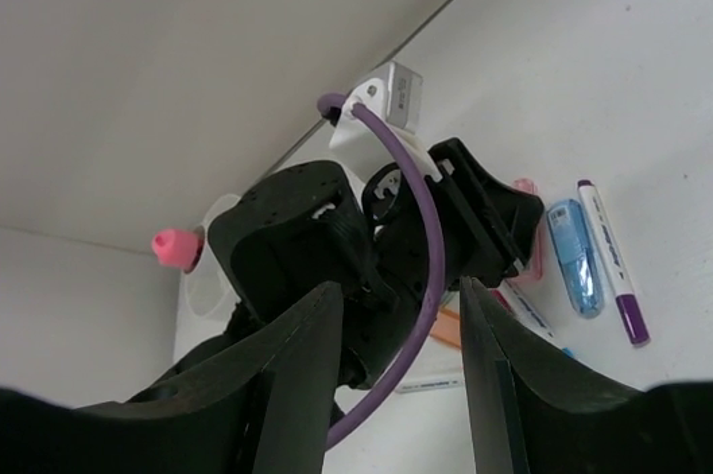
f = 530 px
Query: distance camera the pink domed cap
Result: 55.9 cm
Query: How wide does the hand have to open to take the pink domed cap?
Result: 5.2 cm
